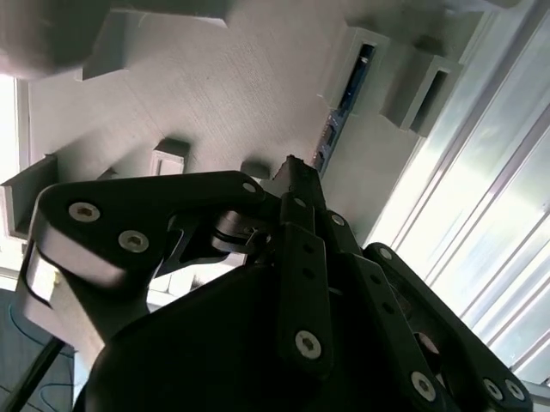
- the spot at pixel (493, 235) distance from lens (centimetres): 22.4
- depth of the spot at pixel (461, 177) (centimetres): 20.4
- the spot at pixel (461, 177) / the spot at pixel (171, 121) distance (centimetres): 17.2
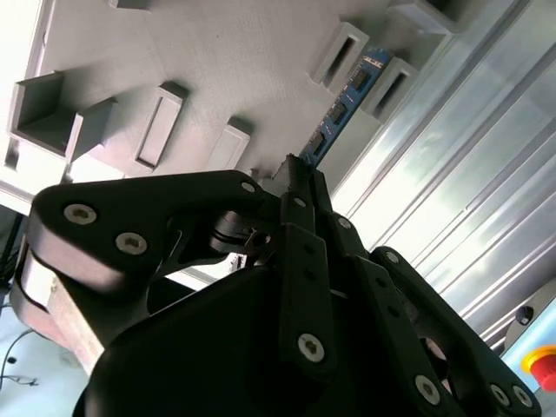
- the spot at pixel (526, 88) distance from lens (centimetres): 22.2
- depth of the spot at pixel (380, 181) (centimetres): 25.5
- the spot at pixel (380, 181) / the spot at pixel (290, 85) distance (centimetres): 9.7
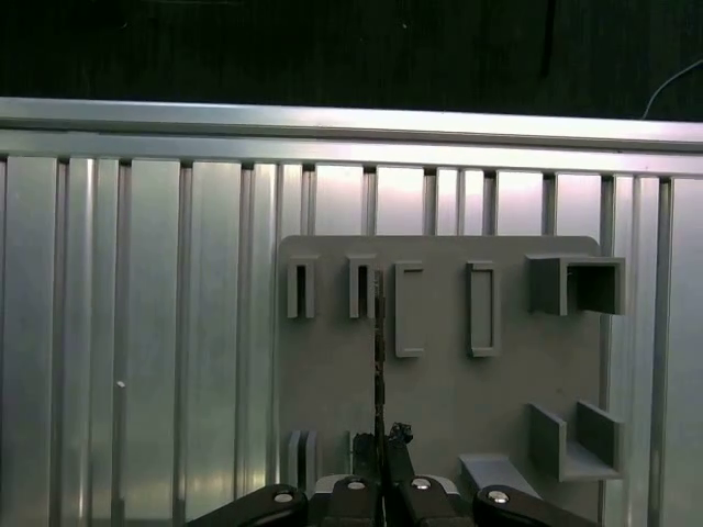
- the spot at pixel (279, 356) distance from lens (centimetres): 27.6
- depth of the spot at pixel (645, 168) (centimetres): 28.6
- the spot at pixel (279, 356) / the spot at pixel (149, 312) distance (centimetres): 8.8
